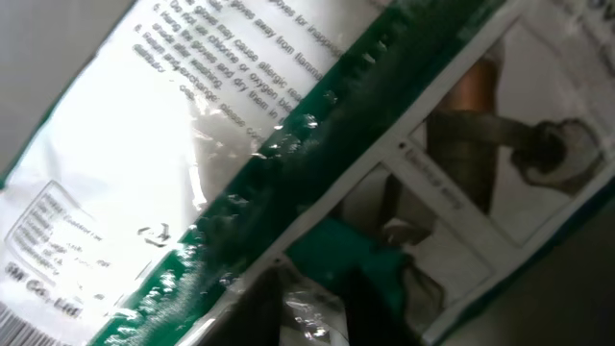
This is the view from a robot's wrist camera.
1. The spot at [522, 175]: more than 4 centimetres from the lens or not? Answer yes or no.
Yes
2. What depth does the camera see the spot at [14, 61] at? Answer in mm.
Approximately 100 millimetres.
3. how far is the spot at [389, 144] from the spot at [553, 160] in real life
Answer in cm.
About 5.1 centimetres apart.
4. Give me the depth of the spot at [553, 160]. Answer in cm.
It's 9.4 centimetres away.
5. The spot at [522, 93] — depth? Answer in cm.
It's roughly 9.2 centimetres from the lens.
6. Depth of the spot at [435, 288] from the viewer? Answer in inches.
3.8 inches or so.
